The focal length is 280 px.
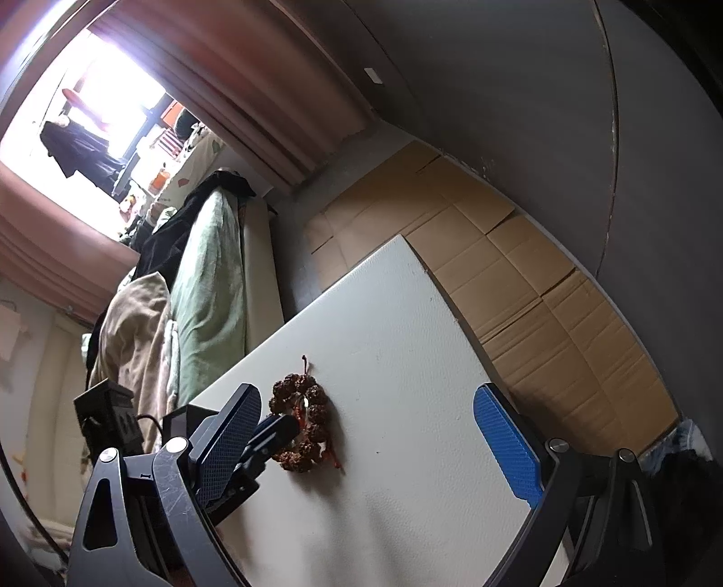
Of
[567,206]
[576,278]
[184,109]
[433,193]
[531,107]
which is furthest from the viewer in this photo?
[184,109]

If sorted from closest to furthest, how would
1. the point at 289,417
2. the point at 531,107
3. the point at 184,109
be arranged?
the point at 289,417 → the point at 531,107 → the point at 184,109

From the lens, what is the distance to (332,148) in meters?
1.352

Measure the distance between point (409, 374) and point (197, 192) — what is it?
4.001 feet

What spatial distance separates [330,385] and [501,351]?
0.475m

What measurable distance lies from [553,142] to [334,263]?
833 mm

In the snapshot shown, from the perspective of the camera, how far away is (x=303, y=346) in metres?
0.289

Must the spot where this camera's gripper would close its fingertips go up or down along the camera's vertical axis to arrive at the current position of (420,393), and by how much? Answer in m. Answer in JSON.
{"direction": "down", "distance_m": 0.025}

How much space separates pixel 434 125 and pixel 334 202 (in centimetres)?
59.3

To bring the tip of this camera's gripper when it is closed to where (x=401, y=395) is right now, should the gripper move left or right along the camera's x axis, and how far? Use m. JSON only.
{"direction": "right", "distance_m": 0.027}

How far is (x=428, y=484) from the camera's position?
6.46 inches

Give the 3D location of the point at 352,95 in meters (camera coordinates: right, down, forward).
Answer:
(-0.066, -1.132, 1.146)

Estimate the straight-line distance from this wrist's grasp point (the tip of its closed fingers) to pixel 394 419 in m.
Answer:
0.088

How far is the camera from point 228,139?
1.075 meters

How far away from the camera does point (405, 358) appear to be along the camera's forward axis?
216 mm

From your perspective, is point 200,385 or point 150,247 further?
point 150,247

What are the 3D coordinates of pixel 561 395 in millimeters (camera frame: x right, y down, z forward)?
(412, 178, 458)

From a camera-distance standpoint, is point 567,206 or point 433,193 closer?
point 567,206

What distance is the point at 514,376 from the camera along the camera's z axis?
53.6 cm

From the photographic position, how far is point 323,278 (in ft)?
3.385

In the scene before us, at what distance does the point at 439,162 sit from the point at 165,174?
177.3cm

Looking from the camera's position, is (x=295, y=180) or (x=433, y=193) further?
(x=295, y=180)

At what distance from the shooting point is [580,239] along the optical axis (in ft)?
1.544

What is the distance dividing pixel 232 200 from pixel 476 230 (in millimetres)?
995

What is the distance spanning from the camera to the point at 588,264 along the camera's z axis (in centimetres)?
49.3

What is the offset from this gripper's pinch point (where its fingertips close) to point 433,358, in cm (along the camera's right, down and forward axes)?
(5.0, -0.1, 7.2)

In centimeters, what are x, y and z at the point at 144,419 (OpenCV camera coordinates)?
(-45.1, 22.3, 40.3)
